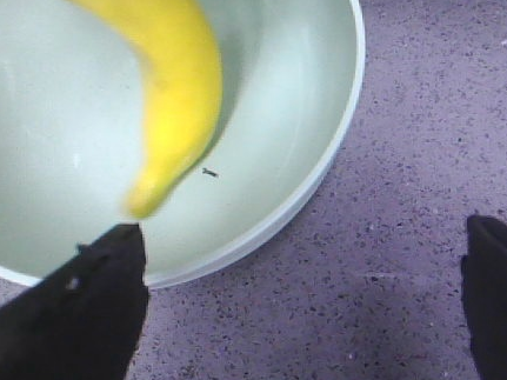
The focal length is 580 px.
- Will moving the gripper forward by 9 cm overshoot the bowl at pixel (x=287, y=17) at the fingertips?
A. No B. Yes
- A.
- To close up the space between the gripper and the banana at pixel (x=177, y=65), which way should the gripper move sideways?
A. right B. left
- B.
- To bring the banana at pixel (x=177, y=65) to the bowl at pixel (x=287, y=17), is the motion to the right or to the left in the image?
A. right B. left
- A.
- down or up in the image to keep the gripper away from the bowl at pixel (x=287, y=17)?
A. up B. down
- B.
